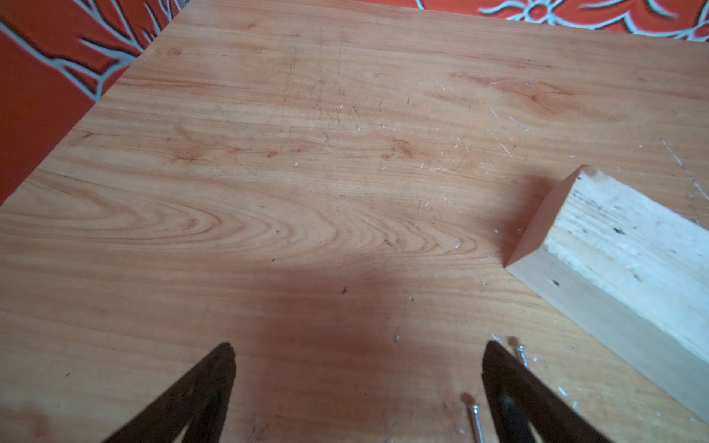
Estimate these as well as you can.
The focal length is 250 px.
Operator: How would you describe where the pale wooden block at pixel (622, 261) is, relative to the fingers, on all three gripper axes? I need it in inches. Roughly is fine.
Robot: 6 inches to the right, then 0 inches up, then 2 inches forward
